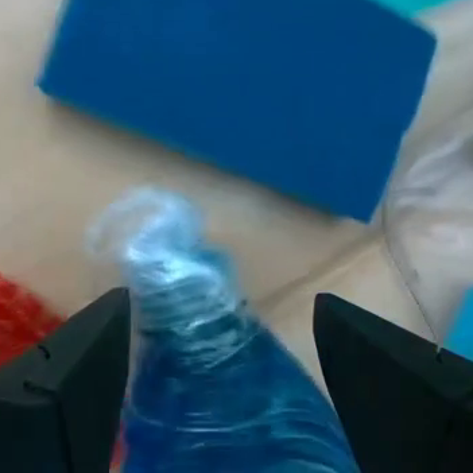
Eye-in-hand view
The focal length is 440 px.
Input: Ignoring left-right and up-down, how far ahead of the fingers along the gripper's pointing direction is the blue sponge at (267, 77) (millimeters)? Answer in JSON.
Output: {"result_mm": 38}
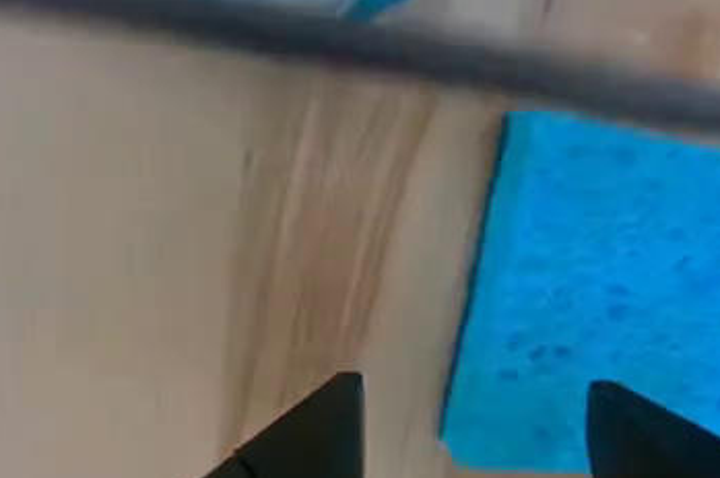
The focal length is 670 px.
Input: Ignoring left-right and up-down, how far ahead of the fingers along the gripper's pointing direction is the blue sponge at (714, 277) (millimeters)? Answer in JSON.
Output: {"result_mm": 28}
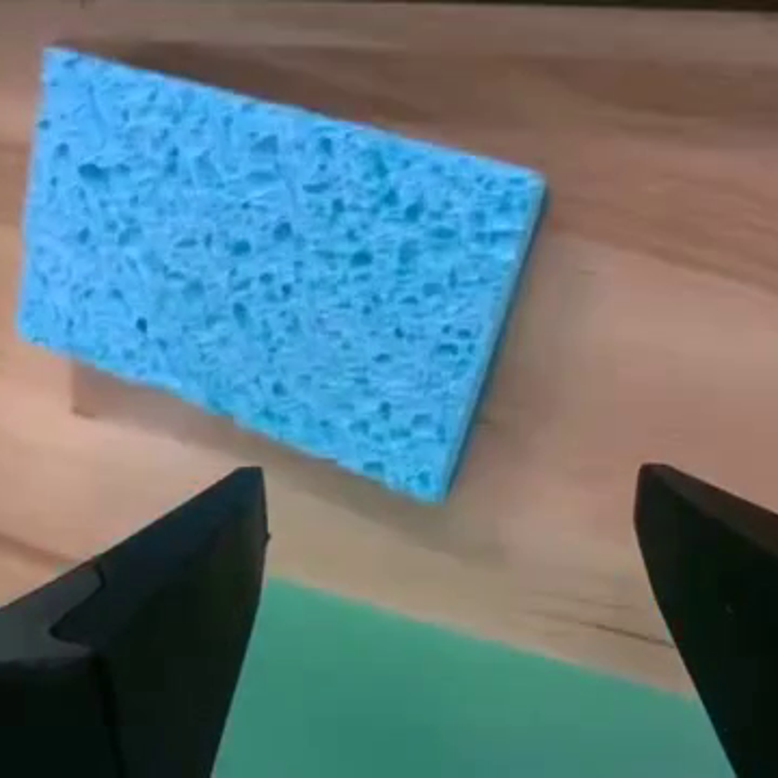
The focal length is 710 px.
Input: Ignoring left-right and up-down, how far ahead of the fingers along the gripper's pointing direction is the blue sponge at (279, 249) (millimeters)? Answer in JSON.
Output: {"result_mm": 37}
